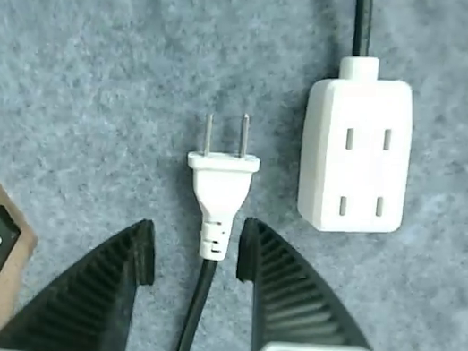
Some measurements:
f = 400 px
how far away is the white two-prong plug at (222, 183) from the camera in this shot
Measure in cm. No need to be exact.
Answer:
15 cm
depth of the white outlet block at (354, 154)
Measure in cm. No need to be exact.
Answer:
14 cm
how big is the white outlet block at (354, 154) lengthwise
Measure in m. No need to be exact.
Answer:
0.06 m
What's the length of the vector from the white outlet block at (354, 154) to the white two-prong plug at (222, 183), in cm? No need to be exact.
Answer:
5 cm
